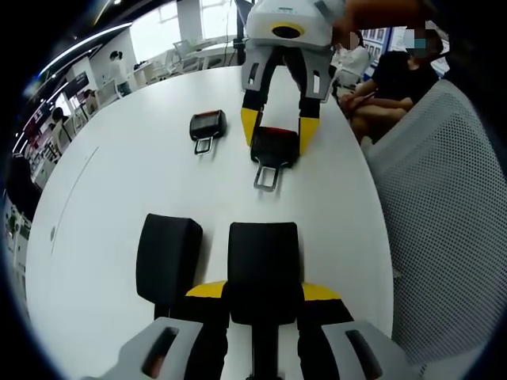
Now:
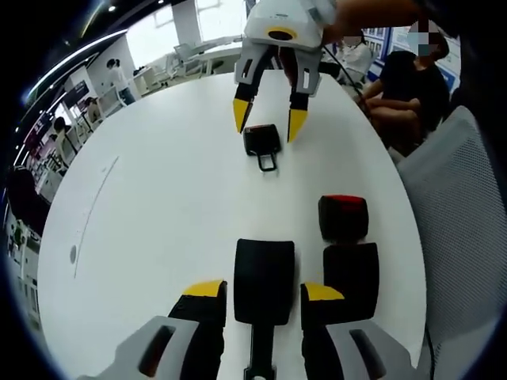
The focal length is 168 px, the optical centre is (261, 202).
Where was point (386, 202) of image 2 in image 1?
[340, 188]
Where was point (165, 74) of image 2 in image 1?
[164, 70]
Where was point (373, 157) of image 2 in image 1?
[332, 141]
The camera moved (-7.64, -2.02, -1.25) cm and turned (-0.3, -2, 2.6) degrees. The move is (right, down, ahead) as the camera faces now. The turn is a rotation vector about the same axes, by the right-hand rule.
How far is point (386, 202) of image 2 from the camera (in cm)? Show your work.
In image 1: (340, 188)
Lens distortion: too large to triangulate
Depth ≈ 18.2 cm
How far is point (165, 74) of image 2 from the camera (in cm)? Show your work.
In image 1: (164, 70)
Lens distortion: too large to triangulate
Depth ≈ 238.1 cm
